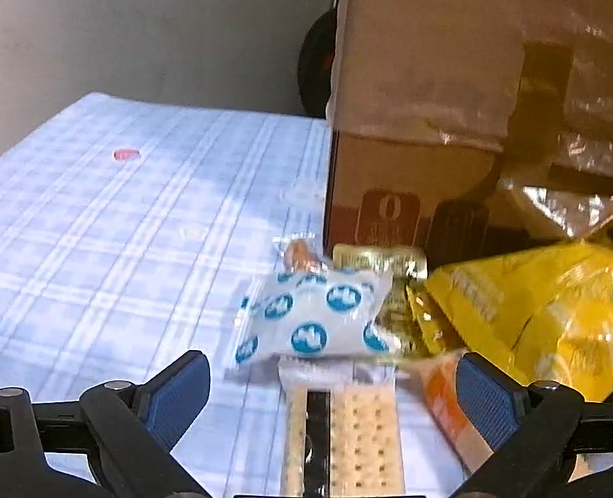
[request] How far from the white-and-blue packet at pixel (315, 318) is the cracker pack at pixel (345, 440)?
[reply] 5.9 centimetres
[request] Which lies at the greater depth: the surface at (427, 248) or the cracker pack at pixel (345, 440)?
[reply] the surface at (427, 248)
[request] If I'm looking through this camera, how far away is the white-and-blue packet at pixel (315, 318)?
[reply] 22.5 centimetres
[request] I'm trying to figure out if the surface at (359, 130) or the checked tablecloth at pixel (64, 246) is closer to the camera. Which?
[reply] the surface at (359, 130)
